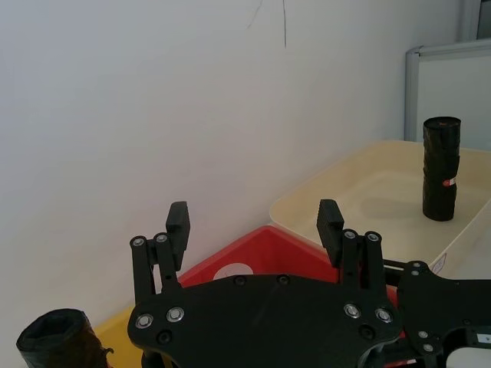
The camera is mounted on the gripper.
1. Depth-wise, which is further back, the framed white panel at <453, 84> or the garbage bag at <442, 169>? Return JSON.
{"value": "framed white panel"}
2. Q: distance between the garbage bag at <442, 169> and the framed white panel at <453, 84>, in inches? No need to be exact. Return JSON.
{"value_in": 15}
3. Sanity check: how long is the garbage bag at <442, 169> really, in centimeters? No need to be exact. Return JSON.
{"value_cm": 16}
